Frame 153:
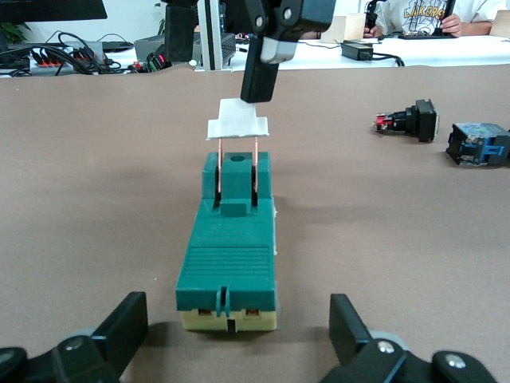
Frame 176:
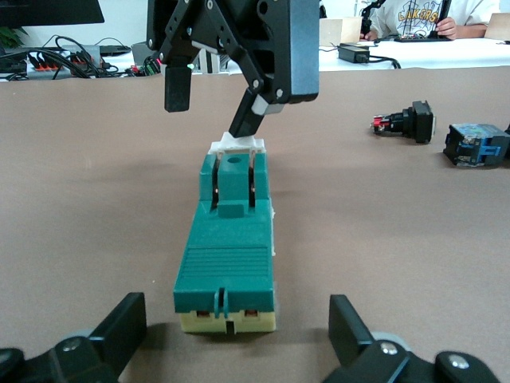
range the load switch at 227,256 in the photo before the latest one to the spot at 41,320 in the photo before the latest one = 3.9 inches.
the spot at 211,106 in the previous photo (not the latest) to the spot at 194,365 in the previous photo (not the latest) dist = 15.1 inches.
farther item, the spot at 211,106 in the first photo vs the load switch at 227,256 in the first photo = The spot at 211,106 in the first photo.
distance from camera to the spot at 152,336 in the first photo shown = 5.6 inches.
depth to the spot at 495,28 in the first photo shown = 49.2 inches.
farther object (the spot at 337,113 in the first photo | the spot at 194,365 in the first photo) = The spot at 337,113 in the first photo.
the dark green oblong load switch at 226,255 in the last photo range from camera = 5.7 inches.
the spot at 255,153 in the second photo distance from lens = 8.1 inches.
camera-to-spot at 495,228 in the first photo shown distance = 8.2 inches.
